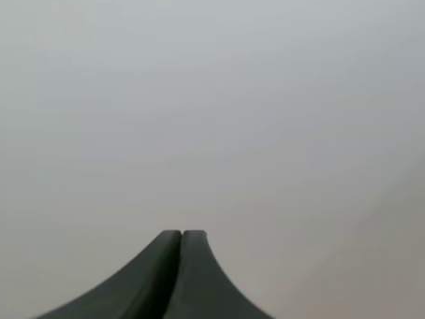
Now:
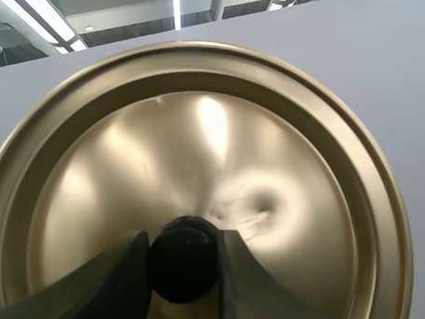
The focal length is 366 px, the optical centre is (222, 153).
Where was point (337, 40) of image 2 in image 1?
out of view
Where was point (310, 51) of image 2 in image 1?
out of view
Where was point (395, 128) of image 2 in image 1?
out of view
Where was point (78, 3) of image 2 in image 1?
out of view
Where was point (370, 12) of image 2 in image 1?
out of view
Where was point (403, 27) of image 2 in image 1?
out of view
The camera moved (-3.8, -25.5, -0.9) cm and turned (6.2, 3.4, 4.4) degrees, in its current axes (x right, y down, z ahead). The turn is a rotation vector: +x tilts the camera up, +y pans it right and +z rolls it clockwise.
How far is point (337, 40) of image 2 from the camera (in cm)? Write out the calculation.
Match in image 1: out of view, so can't triangulate
Depth ≈ 44.3 cm
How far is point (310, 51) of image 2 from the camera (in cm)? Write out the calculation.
Match in image 1: out of view, so can't triangulate
Depth ≈ 43.8 cm
